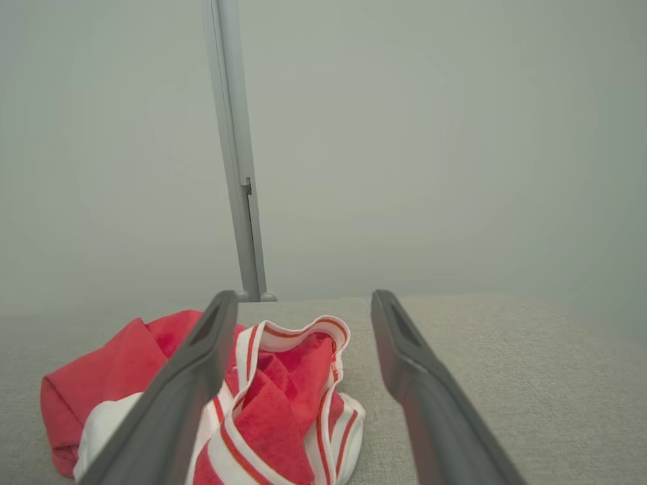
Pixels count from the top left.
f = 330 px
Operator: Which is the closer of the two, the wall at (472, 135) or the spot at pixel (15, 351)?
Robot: Pretty sure it's the spot at pixel (15, 351).
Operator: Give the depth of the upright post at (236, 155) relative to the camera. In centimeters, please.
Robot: The upright post at (236, 155) sits about 68.6 centimeters away.
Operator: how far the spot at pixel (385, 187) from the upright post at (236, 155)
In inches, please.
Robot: Best guess: 12.3 inches.
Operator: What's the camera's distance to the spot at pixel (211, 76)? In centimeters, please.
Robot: Maybe 63.8 centimeters.
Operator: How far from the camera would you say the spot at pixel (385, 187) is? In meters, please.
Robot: Estimated at 0.690 meters.
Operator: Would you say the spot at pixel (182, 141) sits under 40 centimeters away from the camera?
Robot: no
